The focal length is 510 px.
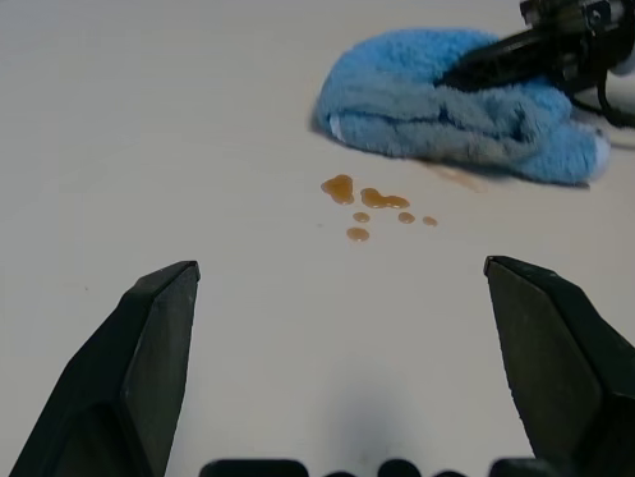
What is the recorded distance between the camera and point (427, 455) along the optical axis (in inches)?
6.72

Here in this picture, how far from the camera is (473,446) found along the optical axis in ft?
0.577

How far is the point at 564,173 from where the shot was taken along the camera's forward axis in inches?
12.45

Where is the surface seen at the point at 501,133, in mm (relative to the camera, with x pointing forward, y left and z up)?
(309, -111, 63)

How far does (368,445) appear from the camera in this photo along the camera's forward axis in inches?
6.70

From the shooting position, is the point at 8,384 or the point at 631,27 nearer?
the point at 8,384

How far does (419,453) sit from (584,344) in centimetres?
10.4

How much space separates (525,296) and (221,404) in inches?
4.47

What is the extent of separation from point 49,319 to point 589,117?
40.1 centimetres

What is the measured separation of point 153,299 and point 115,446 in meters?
0.027

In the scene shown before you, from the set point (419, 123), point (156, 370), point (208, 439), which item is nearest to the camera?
point (156, 370)

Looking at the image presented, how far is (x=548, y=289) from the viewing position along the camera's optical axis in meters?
0.097

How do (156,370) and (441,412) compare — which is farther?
(441,412)

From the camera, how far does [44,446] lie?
6.6cm

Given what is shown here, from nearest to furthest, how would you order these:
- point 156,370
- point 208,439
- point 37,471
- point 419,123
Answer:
point 37,471 < point 156,370 < point 208,439 < point 419,123

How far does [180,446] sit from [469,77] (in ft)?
0.896

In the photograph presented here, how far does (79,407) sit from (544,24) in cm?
35.0

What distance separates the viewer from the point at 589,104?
40.5 centimetres

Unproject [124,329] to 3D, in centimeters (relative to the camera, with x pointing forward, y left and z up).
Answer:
(8.7, 3.4, -1.6)

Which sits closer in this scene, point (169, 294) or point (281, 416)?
point (169, 294)

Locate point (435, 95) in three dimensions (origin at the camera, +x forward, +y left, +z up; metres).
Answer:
(0.314, -0.072, 0.088)

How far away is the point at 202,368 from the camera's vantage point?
184 millimetres

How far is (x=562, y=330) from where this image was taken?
0.088 m
